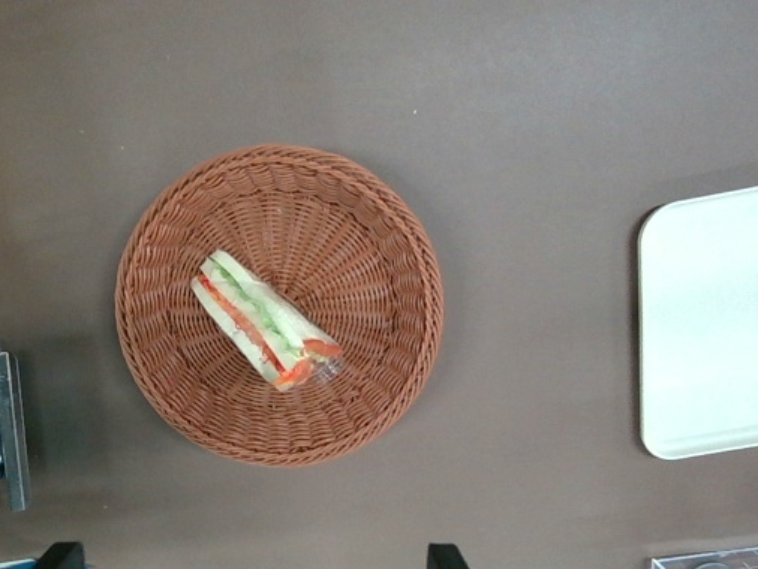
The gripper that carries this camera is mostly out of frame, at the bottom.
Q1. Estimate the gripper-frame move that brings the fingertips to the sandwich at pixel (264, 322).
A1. Left 1.8 cm, up 3.6 cm, forward 32.4 cm.

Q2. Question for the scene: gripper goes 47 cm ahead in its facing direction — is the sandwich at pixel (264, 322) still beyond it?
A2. No.

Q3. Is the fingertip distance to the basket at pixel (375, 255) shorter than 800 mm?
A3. Yes.

